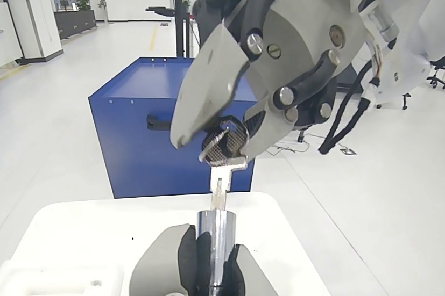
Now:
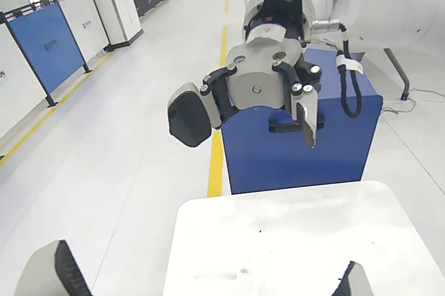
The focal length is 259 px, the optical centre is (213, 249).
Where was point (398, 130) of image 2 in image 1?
[294, 165]
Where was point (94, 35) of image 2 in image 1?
[5, 45]
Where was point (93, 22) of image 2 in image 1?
[6, 32]
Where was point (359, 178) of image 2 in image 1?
[246, 189]
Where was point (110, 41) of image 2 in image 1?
[24, 54]
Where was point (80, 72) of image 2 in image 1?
out of view
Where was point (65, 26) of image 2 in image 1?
out of view
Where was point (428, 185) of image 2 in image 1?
[320, 213]
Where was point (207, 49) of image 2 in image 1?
hidden
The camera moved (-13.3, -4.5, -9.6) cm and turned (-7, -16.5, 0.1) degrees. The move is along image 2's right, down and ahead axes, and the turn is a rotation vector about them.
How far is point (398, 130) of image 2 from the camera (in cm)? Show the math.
In image 1: (294, 165)
Lens distortion: too large to triangulate
Depth by eye ≈ 186.1 cm
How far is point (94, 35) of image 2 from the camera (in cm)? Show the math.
In image 1: (5, 45)
Lens distortion: too large to triangulate
Depth by eye ≈ 462.9 cm
